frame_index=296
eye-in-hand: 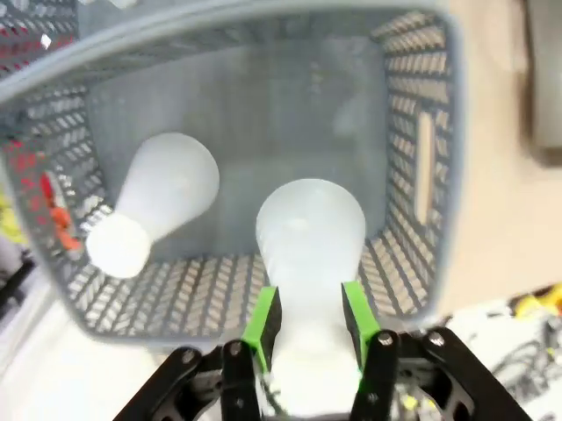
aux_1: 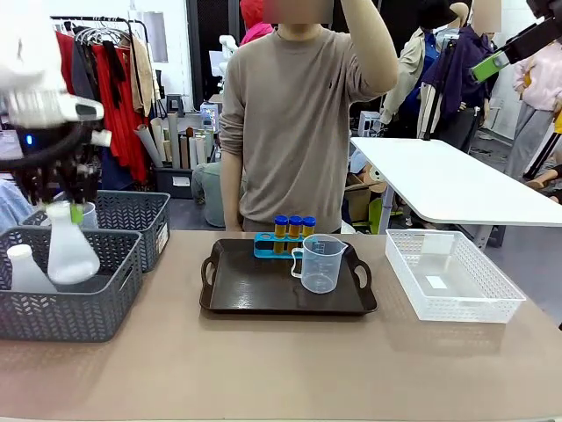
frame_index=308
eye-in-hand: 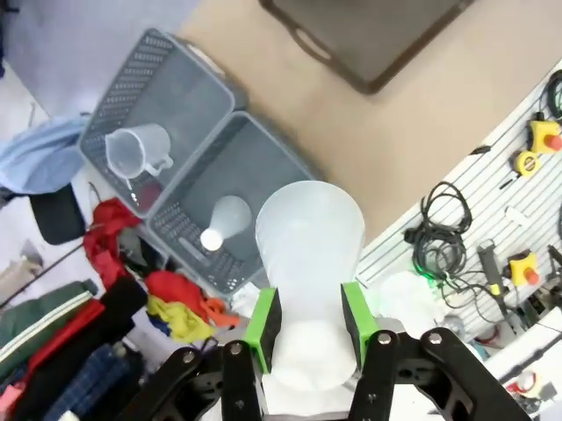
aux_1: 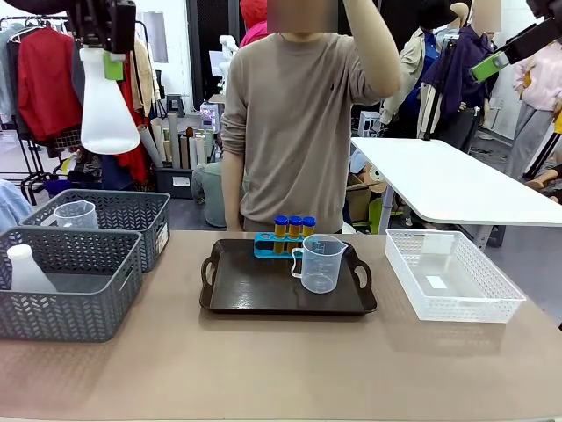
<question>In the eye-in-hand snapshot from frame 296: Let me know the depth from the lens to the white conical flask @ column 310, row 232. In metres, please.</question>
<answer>0.186</answer>
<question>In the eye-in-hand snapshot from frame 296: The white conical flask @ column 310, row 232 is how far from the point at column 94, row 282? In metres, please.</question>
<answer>0.219</answer>
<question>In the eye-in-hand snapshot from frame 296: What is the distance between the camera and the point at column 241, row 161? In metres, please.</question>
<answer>0.289</answer>
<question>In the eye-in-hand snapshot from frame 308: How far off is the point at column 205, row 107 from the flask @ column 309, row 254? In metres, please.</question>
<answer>0.523</answer>
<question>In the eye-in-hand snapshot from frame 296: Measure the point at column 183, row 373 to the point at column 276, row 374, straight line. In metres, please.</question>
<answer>0.040</answer>
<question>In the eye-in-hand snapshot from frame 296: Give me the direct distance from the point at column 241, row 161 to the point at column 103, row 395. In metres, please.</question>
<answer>1.434</answer>
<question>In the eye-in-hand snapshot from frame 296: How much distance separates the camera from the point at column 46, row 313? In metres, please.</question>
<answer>1.205</answer>
